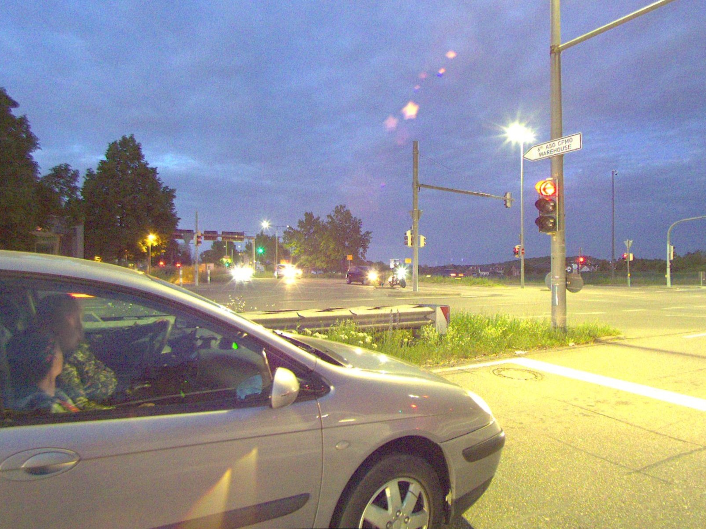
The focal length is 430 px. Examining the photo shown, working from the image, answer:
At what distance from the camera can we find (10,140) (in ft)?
83.0

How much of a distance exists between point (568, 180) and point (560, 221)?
887mm

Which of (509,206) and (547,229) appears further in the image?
(509,206)

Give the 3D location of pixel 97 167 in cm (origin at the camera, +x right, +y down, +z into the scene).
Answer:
(-2311, -841, 3872)

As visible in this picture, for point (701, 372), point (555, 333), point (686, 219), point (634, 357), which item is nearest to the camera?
point (701, 372)

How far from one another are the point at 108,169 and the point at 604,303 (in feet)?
130

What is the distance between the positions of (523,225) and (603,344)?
26079 mm

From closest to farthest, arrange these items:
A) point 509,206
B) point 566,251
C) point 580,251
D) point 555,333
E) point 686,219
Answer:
point 555,333, point 566,251, point 509,206, point 686,219, point 580,251

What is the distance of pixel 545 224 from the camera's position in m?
9.62

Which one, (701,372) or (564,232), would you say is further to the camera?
(564,232)

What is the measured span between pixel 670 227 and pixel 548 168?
35346 mm

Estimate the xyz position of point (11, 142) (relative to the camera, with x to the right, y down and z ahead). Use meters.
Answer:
(-20.12, -6.91, 25.06)

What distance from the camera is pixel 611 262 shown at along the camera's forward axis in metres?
50.4

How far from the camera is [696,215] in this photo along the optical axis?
3604 cm

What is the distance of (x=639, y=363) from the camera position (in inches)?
279

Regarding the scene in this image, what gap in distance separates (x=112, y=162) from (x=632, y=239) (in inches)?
1842

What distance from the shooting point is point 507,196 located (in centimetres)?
2882

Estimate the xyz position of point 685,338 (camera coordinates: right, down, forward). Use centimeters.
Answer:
(732, 157, 979)

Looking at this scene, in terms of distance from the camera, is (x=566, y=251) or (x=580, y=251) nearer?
(x=566, y=251)

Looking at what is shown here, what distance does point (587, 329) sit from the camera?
9.89 meters

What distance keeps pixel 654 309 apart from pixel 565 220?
34.4 feet

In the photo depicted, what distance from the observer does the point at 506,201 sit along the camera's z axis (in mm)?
28801

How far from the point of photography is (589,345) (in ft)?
28.0
